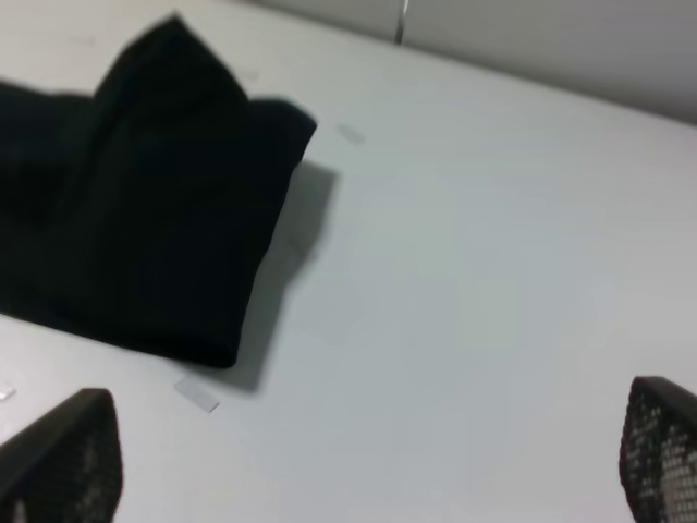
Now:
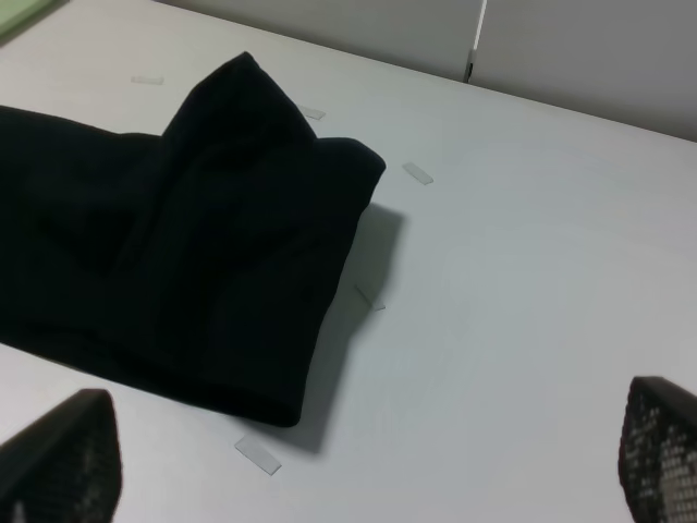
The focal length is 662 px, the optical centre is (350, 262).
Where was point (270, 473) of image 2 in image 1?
[208, 411]
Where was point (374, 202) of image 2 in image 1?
[306, 159]
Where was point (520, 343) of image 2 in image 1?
[443, 289]
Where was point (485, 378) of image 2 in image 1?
[410, 321]
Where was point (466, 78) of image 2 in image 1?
[398, 40]
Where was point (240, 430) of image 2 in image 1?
[179, 372]
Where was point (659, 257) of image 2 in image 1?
[571, 210]
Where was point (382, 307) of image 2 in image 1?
[316, 258]
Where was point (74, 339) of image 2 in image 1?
[11, 289]
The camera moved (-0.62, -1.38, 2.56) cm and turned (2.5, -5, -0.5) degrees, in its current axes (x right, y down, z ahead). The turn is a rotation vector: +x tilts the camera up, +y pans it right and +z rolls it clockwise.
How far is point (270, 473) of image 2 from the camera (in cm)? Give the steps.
In image 1: (208, 411)
Lens distortion: small
Without the rotation = (208, 411) rotated by (-2.5, 5, 0.5) degrees = (265, 438)
Parallax in y = 438 − 473 = -35 px
Pixels from centre = 438 − 262 = 176 px
Depth = (focal length × move down − pixels from centre × move ahead) / parallax = (662 × (-1.38) − 176 × 2.56) / (-35) = (-913.56 − 450.56) / (-35) = -1364.12 / (-35) = 39.0 cm
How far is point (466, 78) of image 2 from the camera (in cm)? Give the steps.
In image 1: (398, 40)
Lens distortion: small
Without the rotation = (398, 40) rotated by (-2.5, 5, 0.5) degrees = (457, 70)
Parallax in x = 457 − 466 = -9 px, too small to triangulate
Estimated depth ≈ 70.2 cm
